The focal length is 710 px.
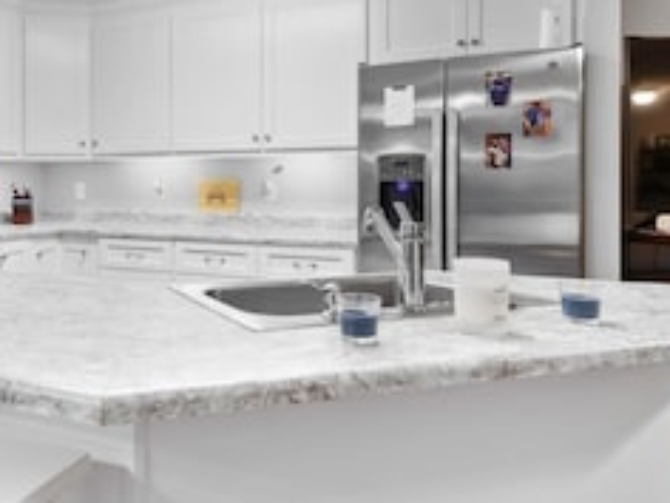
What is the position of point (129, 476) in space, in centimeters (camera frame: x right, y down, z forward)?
(-36, 37, 119)

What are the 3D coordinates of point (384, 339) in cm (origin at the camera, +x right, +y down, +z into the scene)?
(7, 15, 139)

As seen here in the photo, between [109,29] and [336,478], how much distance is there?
380cm

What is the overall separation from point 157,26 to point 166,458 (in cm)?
367

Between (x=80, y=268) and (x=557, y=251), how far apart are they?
2678 mm

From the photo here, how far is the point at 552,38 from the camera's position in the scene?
11.9 feet

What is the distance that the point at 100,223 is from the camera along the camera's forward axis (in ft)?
15.7

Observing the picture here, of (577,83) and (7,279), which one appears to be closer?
(7,279)

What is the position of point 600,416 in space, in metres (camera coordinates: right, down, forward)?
(0.52, 0.33, 1.78)

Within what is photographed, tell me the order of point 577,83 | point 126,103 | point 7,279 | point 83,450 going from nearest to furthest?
point 83,450
point 7,279
point 577,83
point 126,103

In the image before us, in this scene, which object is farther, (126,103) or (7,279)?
(126,103)

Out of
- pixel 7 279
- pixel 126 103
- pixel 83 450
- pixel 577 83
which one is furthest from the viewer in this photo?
pixel 126 103

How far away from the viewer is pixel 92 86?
4.45 metres

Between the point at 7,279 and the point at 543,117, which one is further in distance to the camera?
the point at 543,117

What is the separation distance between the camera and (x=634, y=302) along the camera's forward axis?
1881mm

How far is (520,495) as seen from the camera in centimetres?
168

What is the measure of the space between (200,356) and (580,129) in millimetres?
2687

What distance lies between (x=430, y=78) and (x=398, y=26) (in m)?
0.51

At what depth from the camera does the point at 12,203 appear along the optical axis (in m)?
4.50

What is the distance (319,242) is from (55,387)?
299 cm

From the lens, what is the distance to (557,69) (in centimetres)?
344

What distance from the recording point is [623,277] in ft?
12.5

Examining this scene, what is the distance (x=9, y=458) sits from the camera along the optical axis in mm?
1117
